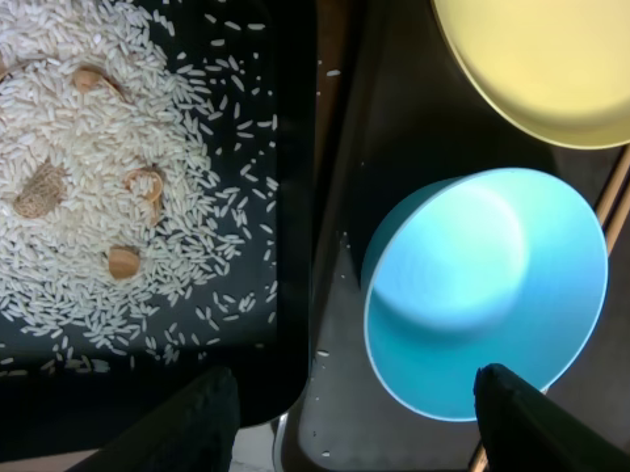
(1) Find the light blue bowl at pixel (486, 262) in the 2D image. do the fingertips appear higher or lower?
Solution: lower
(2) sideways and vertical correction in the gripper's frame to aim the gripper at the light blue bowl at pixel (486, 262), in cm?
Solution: right: 7.3 / down: 4.3
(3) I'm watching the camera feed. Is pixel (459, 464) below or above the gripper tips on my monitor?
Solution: below
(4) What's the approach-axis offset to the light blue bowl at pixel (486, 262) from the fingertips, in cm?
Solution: 13.3
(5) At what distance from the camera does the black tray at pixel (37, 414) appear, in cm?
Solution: 17.4
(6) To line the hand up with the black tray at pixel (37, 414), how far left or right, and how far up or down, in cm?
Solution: left: 13.0 / down: 7.0
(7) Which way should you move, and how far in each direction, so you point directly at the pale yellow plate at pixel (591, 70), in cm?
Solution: right: 12.3 / up: 5.4
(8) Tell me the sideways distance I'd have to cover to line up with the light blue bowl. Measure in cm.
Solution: right: 7.3
